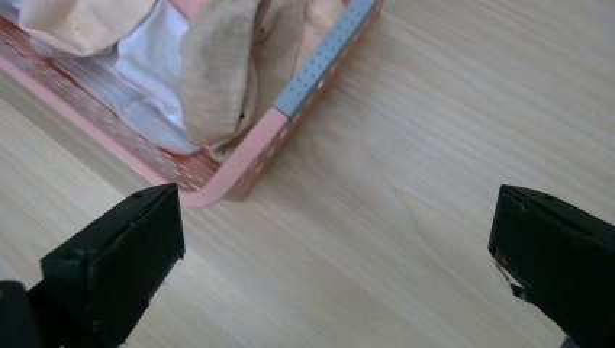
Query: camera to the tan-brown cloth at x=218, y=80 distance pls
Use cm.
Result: 19 cm.
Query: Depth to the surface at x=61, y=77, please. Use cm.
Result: 23 cm.
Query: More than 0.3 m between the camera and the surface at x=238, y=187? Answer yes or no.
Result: No.
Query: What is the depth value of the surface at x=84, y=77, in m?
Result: 0.25 m.
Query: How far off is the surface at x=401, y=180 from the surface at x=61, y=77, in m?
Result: 0.26 m.
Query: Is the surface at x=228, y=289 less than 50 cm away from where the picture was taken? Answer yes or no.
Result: Yes.
